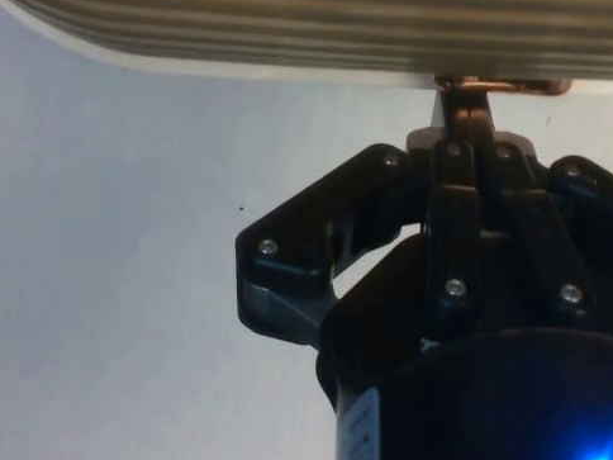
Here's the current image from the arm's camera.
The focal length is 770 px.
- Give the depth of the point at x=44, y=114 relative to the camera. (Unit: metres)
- 0.413 m
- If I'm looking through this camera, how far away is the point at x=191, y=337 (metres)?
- 0.480 m
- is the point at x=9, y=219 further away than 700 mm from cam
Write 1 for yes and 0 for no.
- 0
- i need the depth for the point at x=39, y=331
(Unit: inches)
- 18.8 in
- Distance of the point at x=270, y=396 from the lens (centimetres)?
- 50.2 cm
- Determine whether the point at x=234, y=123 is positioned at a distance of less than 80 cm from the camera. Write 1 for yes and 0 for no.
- 1
